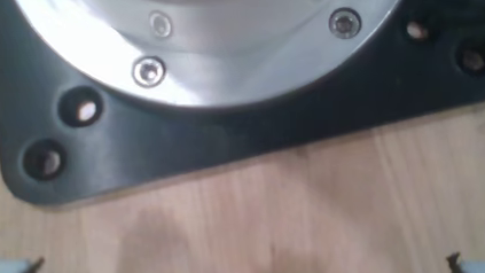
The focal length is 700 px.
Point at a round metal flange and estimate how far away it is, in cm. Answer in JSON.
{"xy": [153, 64], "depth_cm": 18.7}
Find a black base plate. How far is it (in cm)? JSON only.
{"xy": [403, 77], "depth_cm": 19.4}
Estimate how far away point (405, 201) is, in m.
0.19
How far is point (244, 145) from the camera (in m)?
0.19
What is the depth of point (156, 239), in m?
0.19
